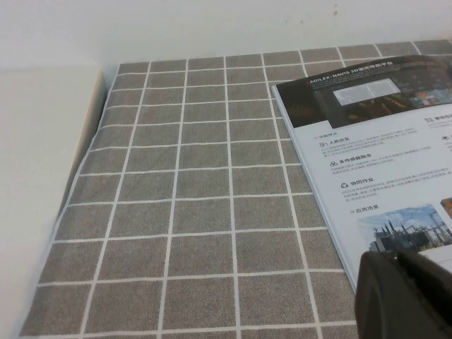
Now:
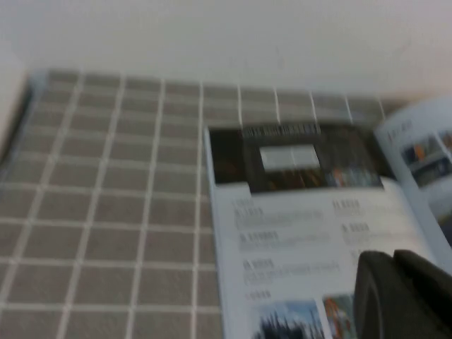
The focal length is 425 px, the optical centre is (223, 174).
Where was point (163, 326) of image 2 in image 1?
[268, 244]
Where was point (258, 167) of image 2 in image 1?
[335, 105]
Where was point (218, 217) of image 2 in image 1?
[304, 151]
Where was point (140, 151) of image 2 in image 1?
[213, 111]
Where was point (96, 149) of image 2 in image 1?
[172, 114]
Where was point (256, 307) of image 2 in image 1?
[364, 218]
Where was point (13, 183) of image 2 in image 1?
[101, 148]
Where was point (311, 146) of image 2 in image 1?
[388, 79]
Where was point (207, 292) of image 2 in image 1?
[308, 213]
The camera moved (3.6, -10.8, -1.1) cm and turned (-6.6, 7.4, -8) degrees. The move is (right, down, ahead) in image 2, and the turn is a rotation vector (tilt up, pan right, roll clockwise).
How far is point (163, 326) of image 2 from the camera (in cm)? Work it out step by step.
In image 1: (268, 244)
Lens distortion: small
Corrected for the turn = (268, 244) rotated by (6.6, -7.4, 8) degrees = (206, 196)
Disparity in y = 196 - 326 = -130 px
Pixels from centre = 196 - 174 = 22 px
Depth = (focal length * move down - pixels from centre * move ahead) / disparity = (425 * (-10.8) - 22 * (-1.1)) / (-130) = (-4590 - (-24.2)) / (-130) = -4565.8 / (-130) = 35.1 cm
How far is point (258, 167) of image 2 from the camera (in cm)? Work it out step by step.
In image 1: (335, 105)
Lens distortion: small
Corrected for the turn = (335, 105) rotated by (6.6, -7.4, 8) degrees = (292, 69)
Disparity in y = 69 - 167 = -98 px
Pixels from centre = 69 - 174 = -105 px
Depth = (focal length * move down - pixels from centre * move ahead) / disparity = (425 * (-10.8) - (-105) * (-1.1)) / (-98) = (-4590 - 115.5) / (-98) = -4705.5 / (-98) = 48.0 cm
